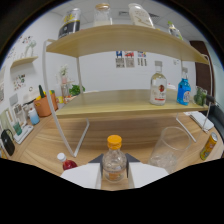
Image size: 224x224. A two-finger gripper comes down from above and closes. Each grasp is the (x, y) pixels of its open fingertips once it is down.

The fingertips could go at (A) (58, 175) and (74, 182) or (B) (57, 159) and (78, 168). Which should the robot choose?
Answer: B

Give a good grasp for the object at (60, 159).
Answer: [[60, 168], [73, 159]]

